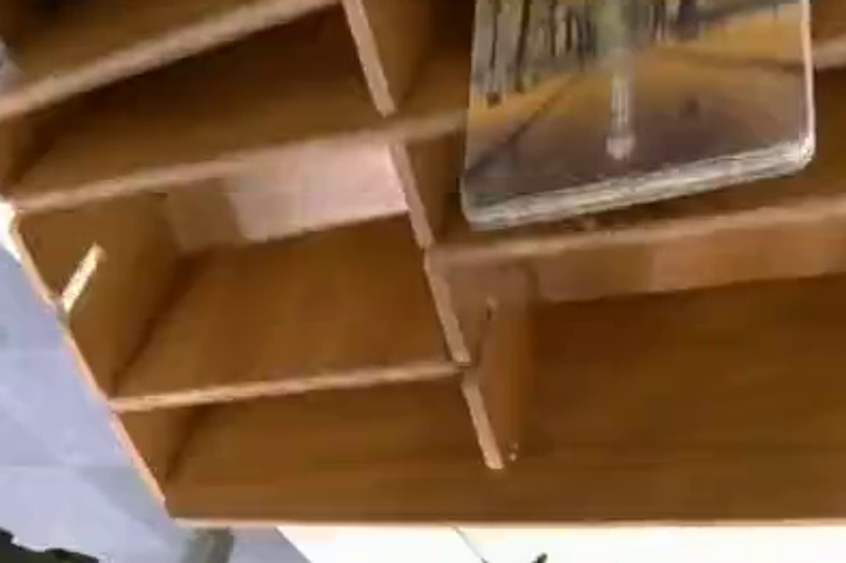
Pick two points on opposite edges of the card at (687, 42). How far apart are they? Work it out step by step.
Actual span ≈ 5.6 cm
Edges: (470, 82), (809, 20)
Apparent span = sqrt((809 - 470)^2 + (82 - 20)^2) = 345 px
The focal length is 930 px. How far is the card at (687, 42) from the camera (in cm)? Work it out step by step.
Distance from the camera = focal length * actual span / apparent span = 930 * 5.6 / 345 = 15.1 cm
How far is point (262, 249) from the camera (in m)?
0.255
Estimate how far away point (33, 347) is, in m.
2.053
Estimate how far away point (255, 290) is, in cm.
24.4
